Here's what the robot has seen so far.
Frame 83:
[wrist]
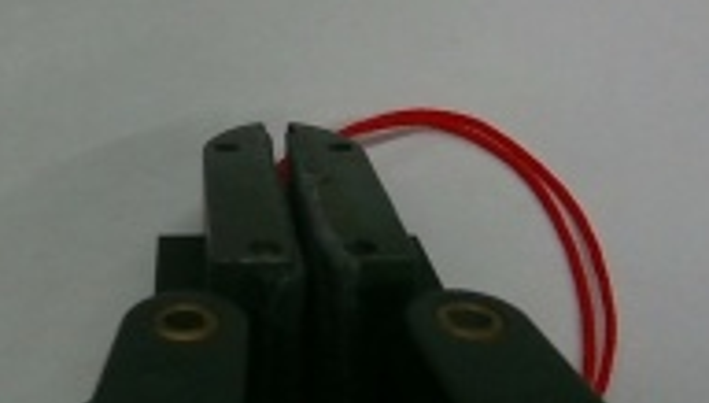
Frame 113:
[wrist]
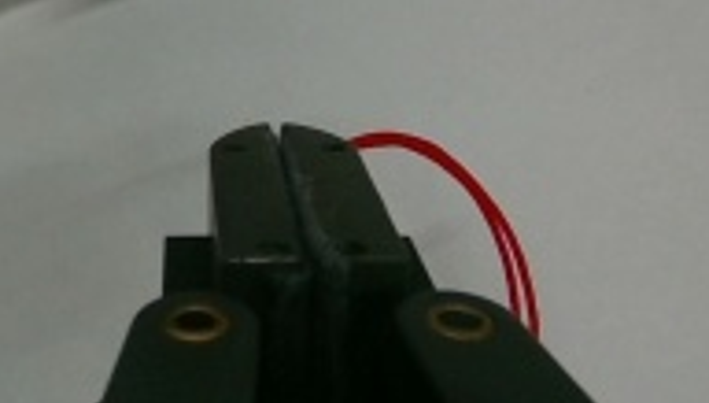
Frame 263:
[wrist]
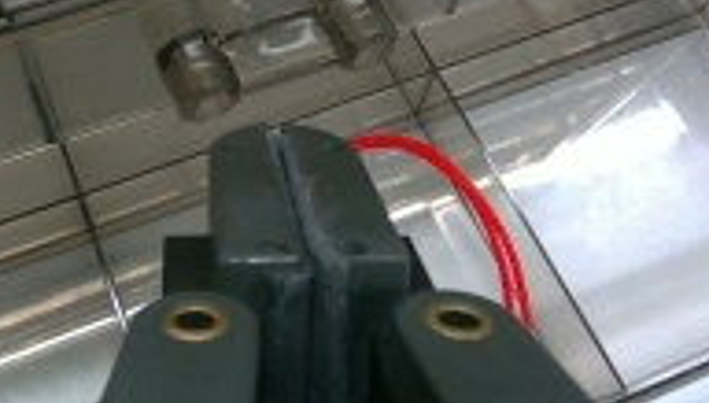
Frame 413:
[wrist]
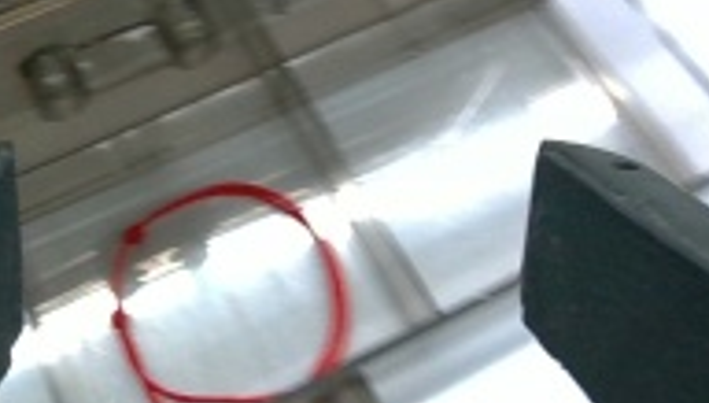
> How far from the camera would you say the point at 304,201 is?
18.7 cm
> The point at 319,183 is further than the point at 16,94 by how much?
5.2 cm
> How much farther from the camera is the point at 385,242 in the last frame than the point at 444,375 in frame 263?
11.8 cm
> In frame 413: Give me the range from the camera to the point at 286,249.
18.2 cm
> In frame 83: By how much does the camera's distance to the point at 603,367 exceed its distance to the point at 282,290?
4.2 cm
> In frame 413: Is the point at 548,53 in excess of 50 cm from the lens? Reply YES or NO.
NO
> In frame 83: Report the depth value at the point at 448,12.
12.7 cm
